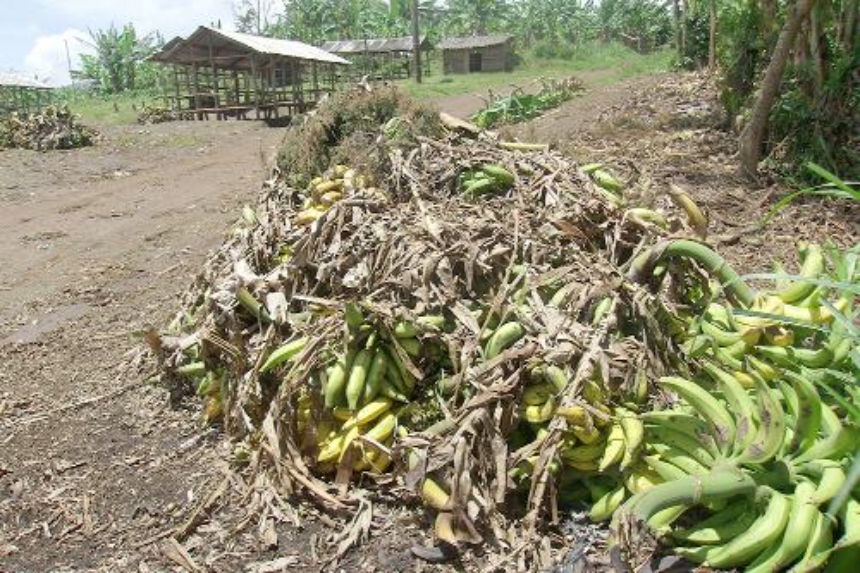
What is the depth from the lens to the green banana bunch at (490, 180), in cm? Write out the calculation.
Edges: (460, 182), (514, 176)
Real size across the view ≈ 36.5 cm
Size in the image = √((514 − 460)² + (182 − 176)²) = 54 px
Focal length ≈ 560 px
Depth = focal length × real size / size in the image = 560 × 36.5 / 54 = 378.5 cm
